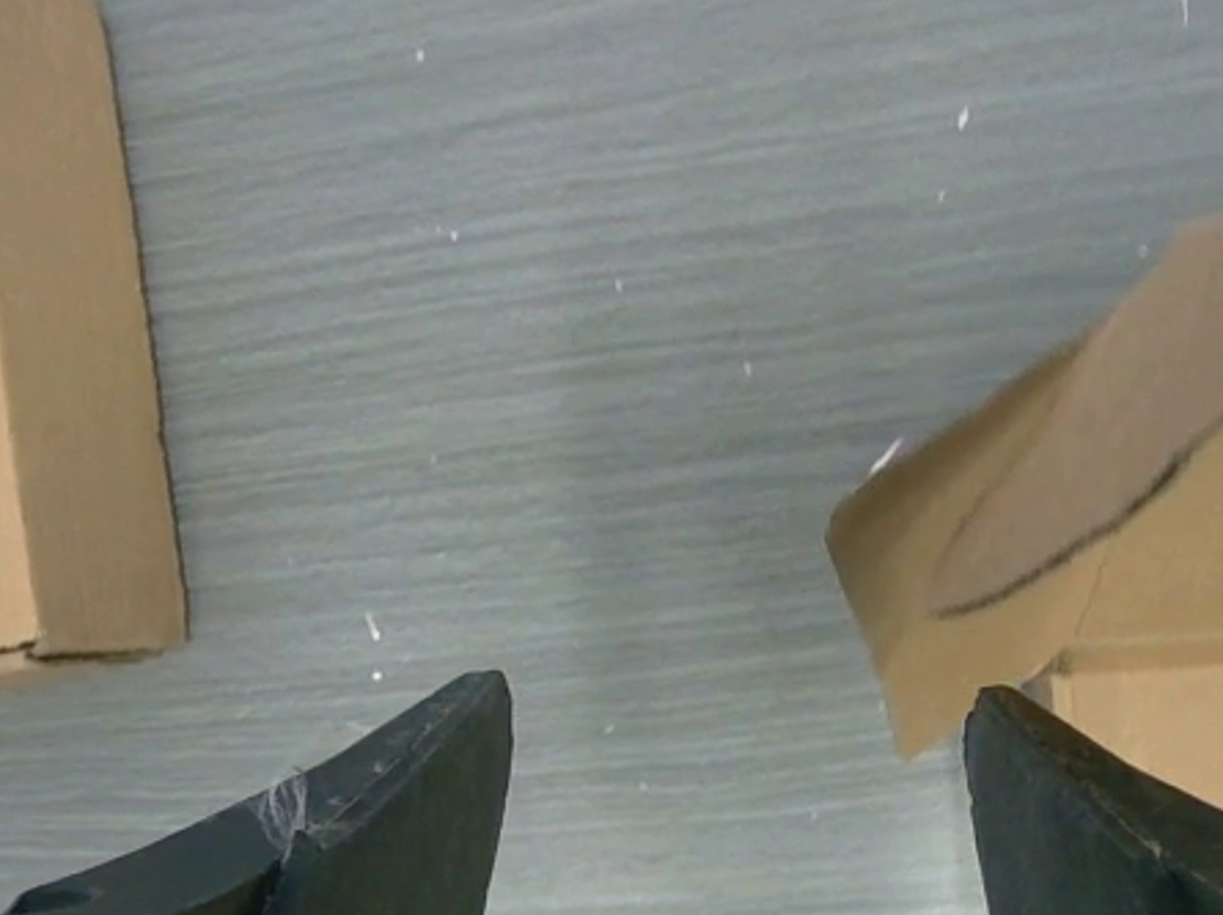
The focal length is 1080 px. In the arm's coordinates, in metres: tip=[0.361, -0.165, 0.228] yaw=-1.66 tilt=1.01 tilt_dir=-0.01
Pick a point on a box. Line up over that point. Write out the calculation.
Box: pixel (17, 545)
Where the gripper would land: (813, 700)
Offset right in the picture: about -0.249 m
Offset up in the picture: about 0.045 m
Picture right, in the arm's axes = (cos(yaw), sin(yaw)) = (cos(-1.66), sin(-1.66)) = (-0.089, -0.996)
Picture up, in the arm's axes = (-sin(yaw), cos(yaw)) = (0.996, -0.089)
Move = offset right * picture right + offset up * picture up = -0.249 * (-0.089, -0.996) + 0.045 * (0.996, -0.089) = (0.067, 0.244) m
New position = tip + move = (0.361, -0.165) + (0.067, 0.244) = (0.428, 0.079) m
Distance to move = sqrt(0.067^2 + 0.244^2) = 0.253 m
Already lined up (within 0.02 m)? 0.253 >= 0.02, so no
